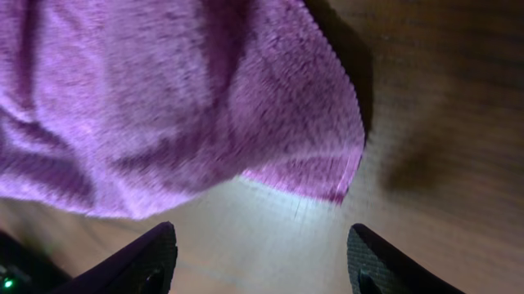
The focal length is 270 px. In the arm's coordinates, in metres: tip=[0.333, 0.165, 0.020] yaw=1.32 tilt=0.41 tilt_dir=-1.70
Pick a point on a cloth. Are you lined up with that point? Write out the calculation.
Cloth: at (169, 95)
Spot straight below the gripper: (289, 189)
Error right in the image: about -0.051 m
Error up in the image: about 0.043 m
Image right, in the arm's axes = (cos(yaw), sin(yaw)) = (cos(1.32), sin(1.32)) = (0.248, 0.969)
Image up, in the arm's axes = (-sin(yaw), cos(yaw)) = (-0.969, 0.248)
Move = error right * image right + error up * image up = -0.051 * (0.248, 0.969) + 0.043 * (-0.969, 0.248) = (-0.054, -0.039) m
Goal = tip + move = (0.333, 0.165) + (-0.054, -0.039) = (0.279, 0.126) m
Distance to move = sqrt((-0.054)^2 + (-0.039)^2) = 0.067 m
Lined up (within 0.02 m)? 0.067 >= 0.02, so no
